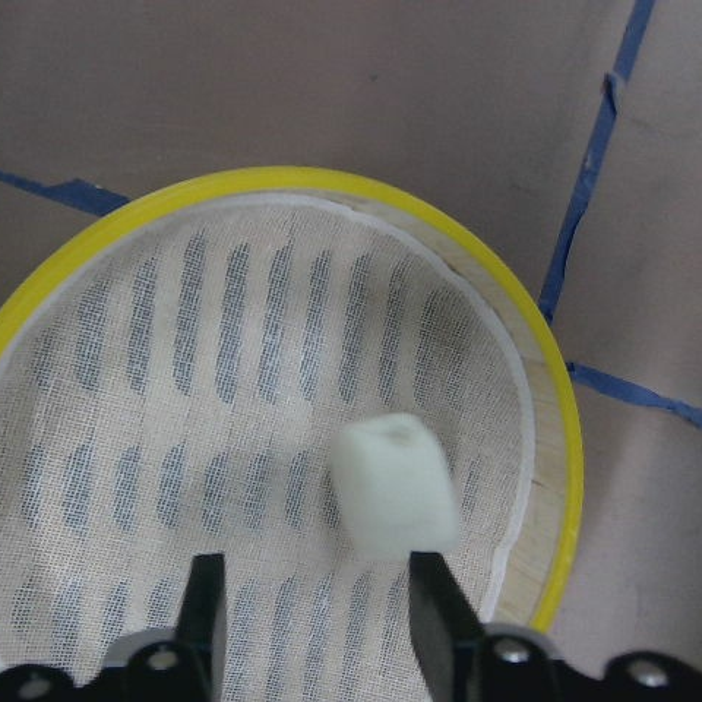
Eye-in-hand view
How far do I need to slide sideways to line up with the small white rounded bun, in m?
That's 0.027 meters to the right.

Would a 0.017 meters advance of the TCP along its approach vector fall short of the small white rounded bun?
yes

